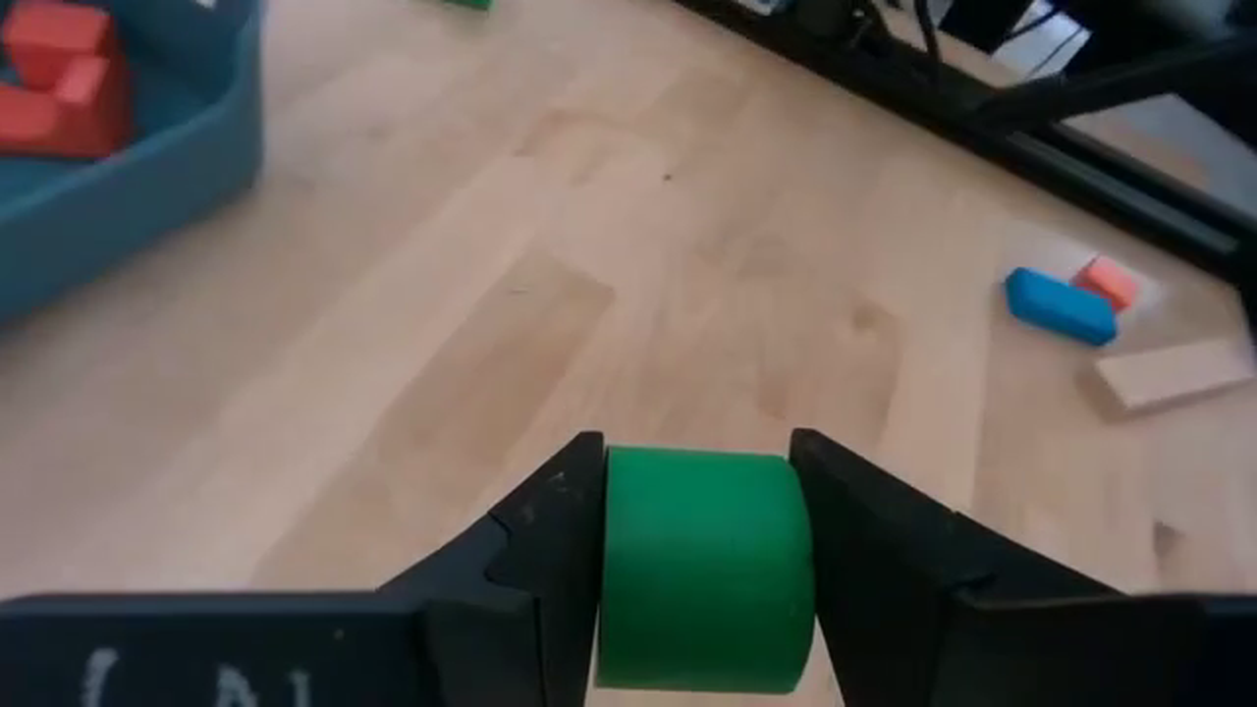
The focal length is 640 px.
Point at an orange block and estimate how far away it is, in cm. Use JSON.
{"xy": [1112, 281], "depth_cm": 38.8}
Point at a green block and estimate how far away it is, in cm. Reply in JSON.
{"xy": [702, 566], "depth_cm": 8.1}
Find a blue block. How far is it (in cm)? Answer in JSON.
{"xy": [1063, 307], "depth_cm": 36.0}
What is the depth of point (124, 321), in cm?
22.9
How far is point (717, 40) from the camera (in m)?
0.456
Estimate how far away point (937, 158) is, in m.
0.444
